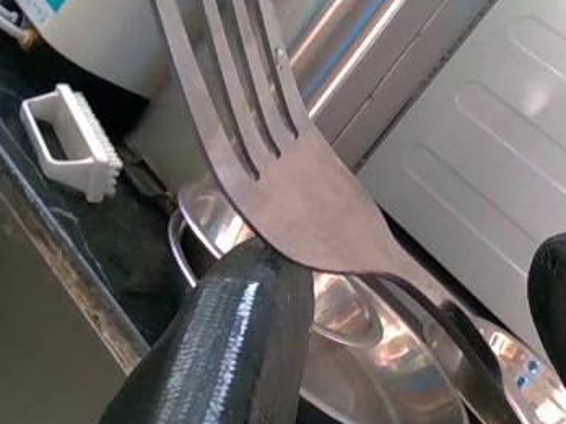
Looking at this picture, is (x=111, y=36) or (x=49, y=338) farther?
(x=111, y=36)

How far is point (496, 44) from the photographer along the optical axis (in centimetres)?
62.7

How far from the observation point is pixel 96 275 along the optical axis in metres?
0.29

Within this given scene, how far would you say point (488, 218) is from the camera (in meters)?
0.61

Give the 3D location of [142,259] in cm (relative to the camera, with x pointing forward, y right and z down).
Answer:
(32.4, -6.7, 2.2)

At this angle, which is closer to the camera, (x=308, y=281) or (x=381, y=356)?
(x=308, y=281)

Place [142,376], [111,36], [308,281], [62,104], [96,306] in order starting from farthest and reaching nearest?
[111,36], [62,104], [96,306], [308,281], [142,376]

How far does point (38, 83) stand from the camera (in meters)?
0.43

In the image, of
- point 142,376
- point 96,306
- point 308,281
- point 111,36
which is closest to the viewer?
point 142,376

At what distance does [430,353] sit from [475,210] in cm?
29.1

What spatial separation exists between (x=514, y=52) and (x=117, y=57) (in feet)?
1.29

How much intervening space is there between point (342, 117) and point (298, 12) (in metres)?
0.07

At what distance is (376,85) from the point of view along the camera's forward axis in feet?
1.31

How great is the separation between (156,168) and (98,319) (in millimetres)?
138

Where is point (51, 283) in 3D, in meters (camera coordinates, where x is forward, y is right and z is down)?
(0.290, -0.097, 0.030)

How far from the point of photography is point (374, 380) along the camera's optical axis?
338mm

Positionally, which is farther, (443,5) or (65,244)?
(443,5)

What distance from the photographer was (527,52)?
613mm

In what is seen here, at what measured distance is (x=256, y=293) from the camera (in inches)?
2.90

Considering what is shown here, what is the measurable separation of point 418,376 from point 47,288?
19.2 centimetres

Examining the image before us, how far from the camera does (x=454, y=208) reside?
62.4 cm

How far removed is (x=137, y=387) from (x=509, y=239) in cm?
58.0

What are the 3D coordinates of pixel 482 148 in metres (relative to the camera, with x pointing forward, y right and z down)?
(0.620, 0.197, -0.064)
